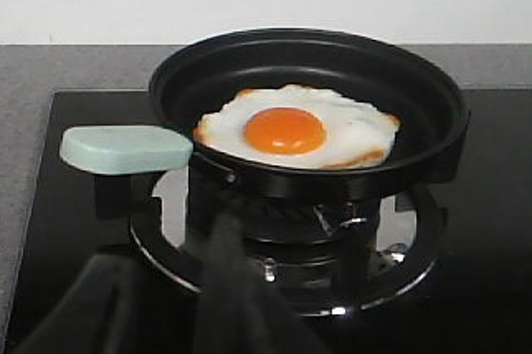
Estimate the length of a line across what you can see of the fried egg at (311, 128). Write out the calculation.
True size: about 9.7 cm
Edge pixels: (213, 112), (392, 142)
Apparent size = sqrt((392 - 213)^2 + (142 - 112)^2) = 181 px
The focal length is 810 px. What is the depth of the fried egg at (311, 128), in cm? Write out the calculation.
Distance from the camera = focal length * true size / apparent size = 810 * 9.7 / 181 = 43.4 cm
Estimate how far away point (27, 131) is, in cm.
56.6
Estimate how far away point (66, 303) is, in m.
0.109
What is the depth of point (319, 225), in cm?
41.7
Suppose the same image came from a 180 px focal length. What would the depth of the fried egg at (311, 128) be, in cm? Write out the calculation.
Distance from the camera = focal length * true size / apparent size = 180 * 9.7 / 181 = 9.6 cm
